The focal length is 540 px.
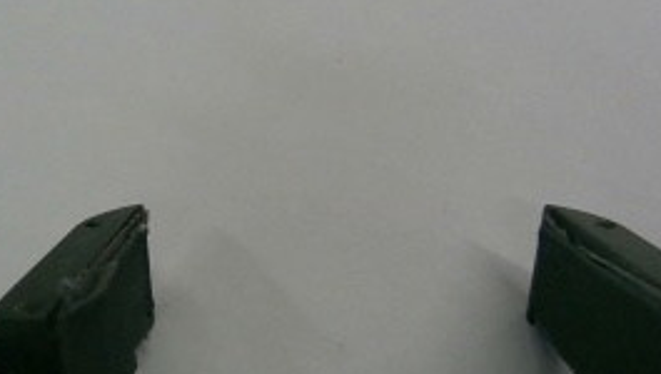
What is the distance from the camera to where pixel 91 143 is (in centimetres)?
12.1

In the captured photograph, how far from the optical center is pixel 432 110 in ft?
0.430

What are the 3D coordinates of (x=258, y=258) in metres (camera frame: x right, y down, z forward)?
(-0.015, 0.014, 0.109)

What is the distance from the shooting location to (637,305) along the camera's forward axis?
0.069 m

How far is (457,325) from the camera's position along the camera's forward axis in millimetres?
104

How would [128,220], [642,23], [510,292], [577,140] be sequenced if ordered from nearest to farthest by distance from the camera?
[128,220] → [510,292] → [577,140] → [642,23]

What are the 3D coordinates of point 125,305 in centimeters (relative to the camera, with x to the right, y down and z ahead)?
(-2.8, 1.6, 7.2)

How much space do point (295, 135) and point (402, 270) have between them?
4.0 cm

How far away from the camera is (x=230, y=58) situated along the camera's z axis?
0.448ft

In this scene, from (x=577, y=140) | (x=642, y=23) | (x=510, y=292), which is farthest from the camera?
(x=642, y=23)

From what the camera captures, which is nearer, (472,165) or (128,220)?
(128,220)

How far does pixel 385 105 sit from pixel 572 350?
0.070m

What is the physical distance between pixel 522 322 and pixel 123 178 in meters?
0.088

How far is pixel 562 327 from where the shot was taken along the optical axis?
84 millimetres

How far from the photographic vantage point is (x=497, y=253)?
0.113m

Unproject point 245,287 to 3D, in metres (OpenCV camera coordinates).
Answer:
(-0.017, 0.020, 0.105)

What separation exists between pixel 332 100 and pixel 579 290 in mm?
71

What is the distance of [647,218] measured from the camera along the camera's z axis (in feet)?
0.392

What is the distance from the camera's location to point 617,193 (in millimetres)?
122

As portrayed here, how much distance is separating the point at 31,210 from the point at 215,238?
40mm

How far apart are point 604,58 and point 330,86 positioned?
2.80 inches

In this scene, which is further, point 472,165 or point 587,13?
point 587,13
